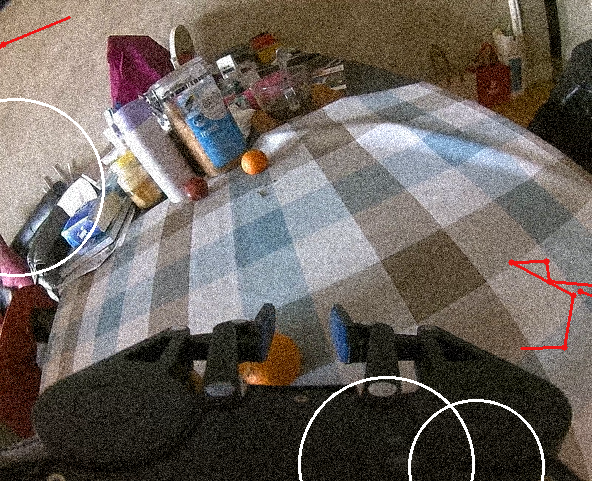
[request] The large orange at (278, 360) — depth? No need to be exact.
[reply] Roughly 16 cm.
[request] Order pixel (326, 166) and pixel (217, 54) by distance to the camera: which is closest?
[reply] Pixel (326, 166) sits closer.
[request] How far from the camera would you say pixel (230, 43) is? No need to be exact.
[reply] It's about 111 cm away.
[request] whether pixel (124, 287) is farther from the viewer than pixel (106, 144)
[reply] no
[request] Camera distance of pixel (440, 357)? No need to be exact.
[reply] Around 7 cm.
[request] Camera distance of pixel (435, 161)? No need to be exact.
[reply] Somewhere near 27 cm.
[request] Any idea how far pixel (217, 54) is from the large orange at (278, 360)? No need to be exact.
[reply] Around 149 cm, point to point.
